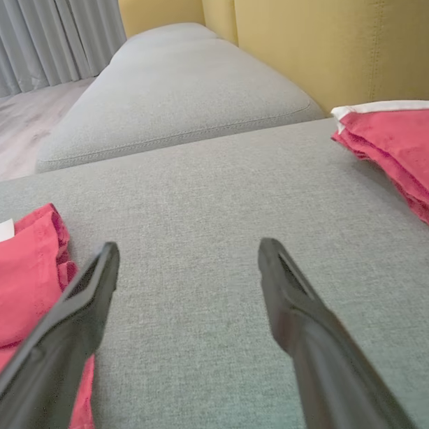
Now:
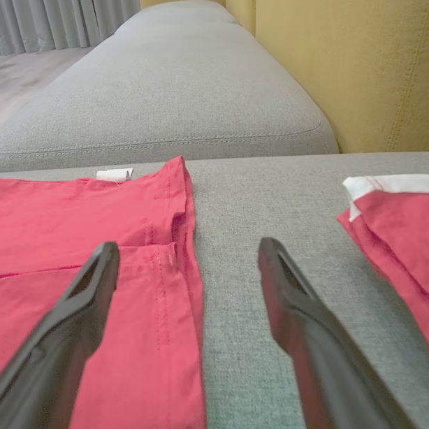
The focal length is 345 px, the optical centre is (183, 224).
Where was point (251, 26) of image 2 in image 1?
[234, 39]
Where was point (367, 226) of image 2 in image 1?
[349, 132]
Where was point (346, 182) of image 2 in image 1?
[333, 111]
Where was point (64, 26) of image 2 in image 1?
[55, 64]
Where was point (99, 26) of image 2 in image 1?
[88, 60]
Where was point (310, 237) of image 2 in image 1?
[316, 158]
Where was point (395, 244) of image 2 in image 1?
[368, 137]
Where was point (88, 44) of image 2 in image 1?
[79, 77]
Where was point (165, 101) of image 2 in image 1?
[180, 103]
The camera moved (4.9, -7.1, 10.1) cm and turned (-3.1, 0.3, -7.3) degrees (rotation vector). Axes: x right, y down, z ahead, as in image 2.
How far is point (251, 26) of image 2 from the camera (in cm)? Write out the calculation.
In image 1: (234, 39)
Lens distortion: small
With the camera's turn undone = (234, 39) rotated by (3.1, -0.3, 7.3) degrees = (259, 23)
Shift in x = 259 − 251 = 8 px, too small to triangulate
Depth by eye ≈ 135.0 cm
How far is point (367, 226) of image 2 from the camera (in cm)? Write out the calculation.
In image 1: (349, 132)
Lens distortion: small
With the camera's turn undone = (349, 132) rotated by (3.1, -0.3, 7.3) degrees = (361, 134)
Shift in y = 134 − 226 = -92 px
Pixels from centre = 134 − 224 = -90 px
Depth = (focal length × move down − pixels from centre × move ahead) ÷ shift = (345 × (-7.1) − (-90) × 10.1) ÷ (-92) = (-2449.5 − (-909)) ÷ (-92) = -1540.5 ÷ (-92) = 16.7 cm
